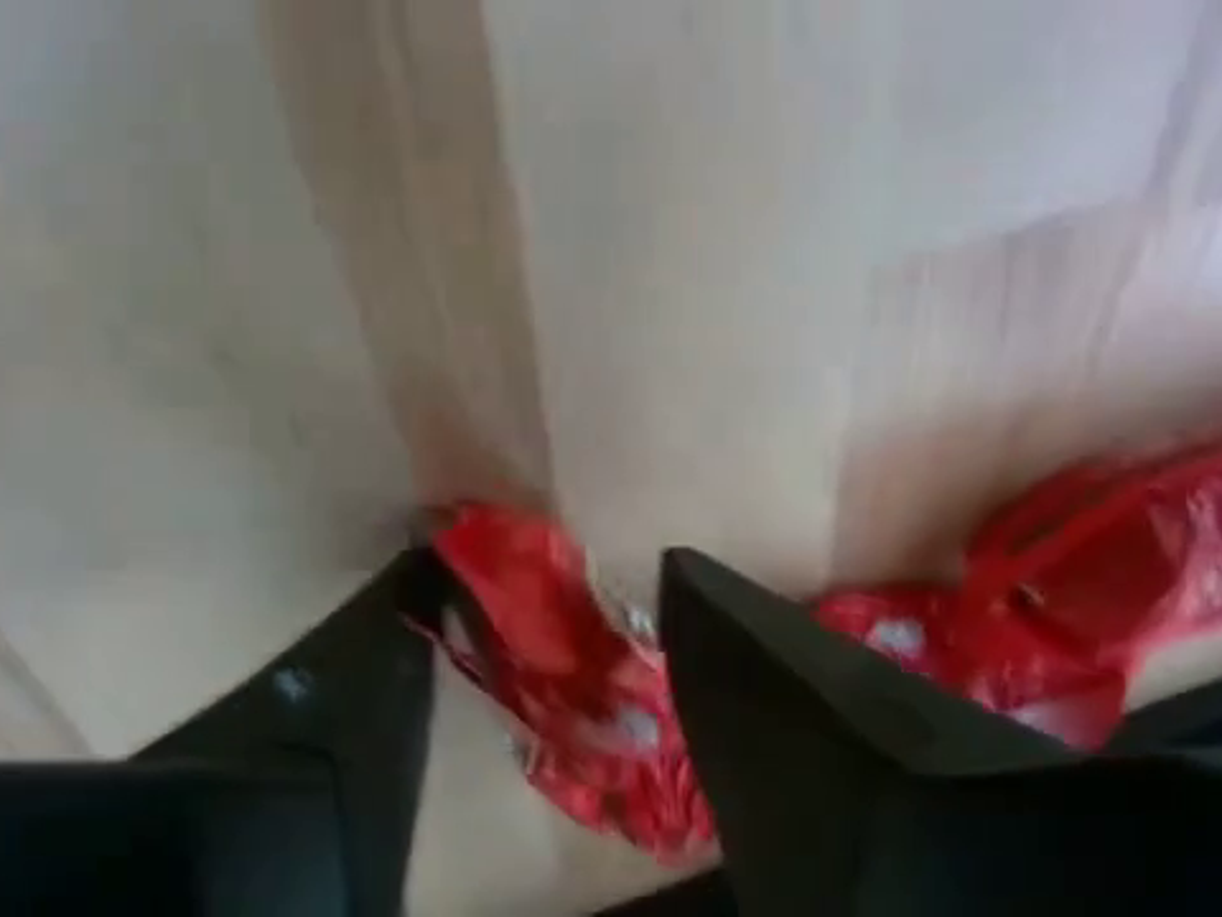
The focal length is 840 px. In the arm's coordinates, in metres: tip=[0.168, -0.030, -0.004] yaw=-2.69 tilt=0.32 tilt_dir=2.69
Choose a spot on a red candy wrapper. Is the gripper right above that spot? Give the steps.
Red candy wrapper: at (558, 666)
Where the gripper would land: (570, 595)
Offset right in the picture ≈ -0.003 m
Offset up in the picture ≈ -0.004 m
Picture right, in the arm's axes = (cos(yaw), sin(yaw)) = (cos(-2.69), sin(-2.69)) = (-0.900, -0.436)
Picture up, in the arm's axes = (-sin(yaw), cos(yaw)) = (0.436, -0.900)
Move = offset right × picture right + offset up × picture up = -0.003 × (-0.900, -0.436) + (-0.004) × (0.436, -0.900) = (0.001, 0.005) m
New position = tip + move = (0.168, -0.030) + (0.001, 0.005) = (0.169, -0.025) m
Distance to move = √(0.001² + 0.005²) = 0.005 m
Lined up (within 0.02 m)? 0.005 < 0.02, so yes
